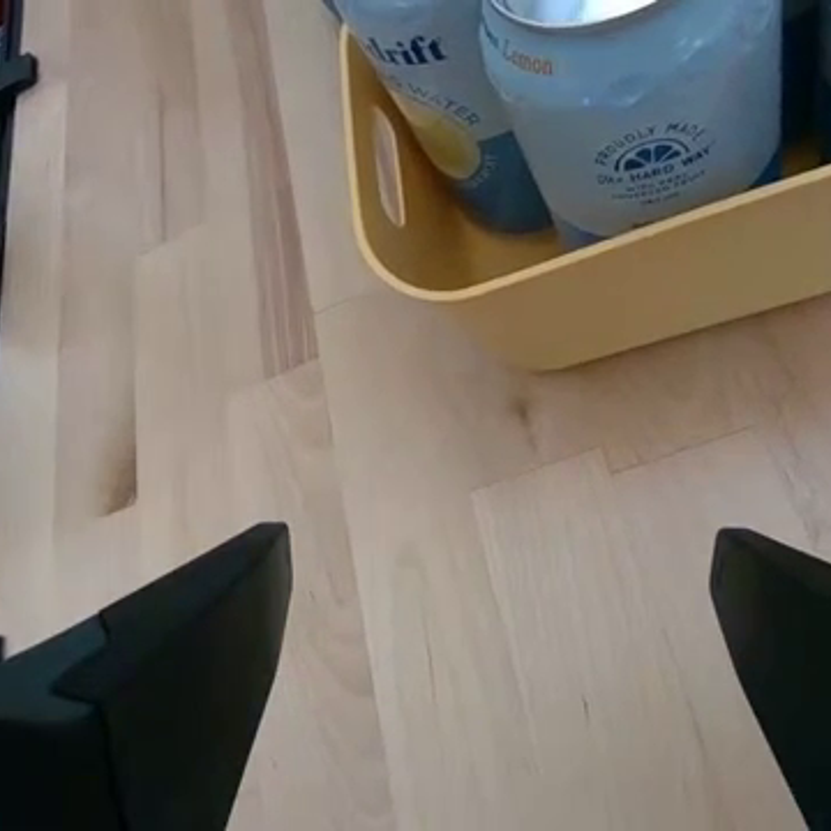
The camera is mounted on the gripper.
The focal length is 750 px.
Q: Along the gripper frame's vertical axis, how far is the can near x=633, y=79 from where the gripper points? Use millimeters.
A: 67 up
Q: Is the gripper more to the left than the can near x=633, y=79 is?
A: yes
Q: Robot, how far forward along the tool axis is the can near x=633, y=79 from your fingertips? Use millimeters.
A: 67
